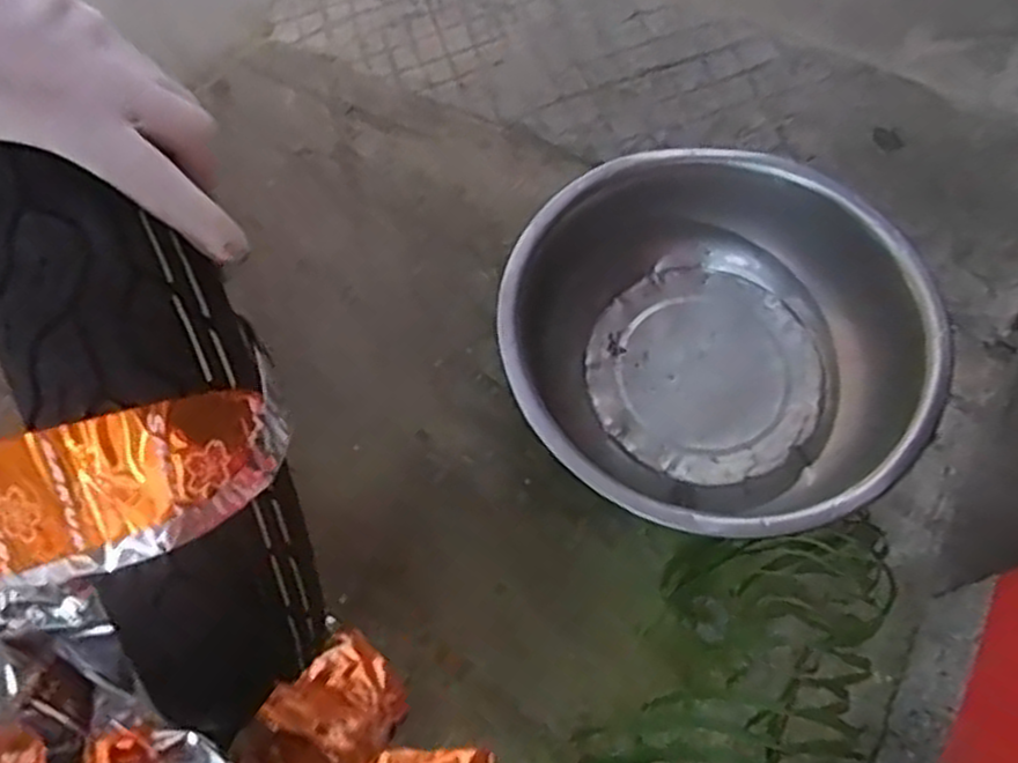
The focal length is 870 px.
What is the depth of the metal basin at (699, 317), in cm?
75.1
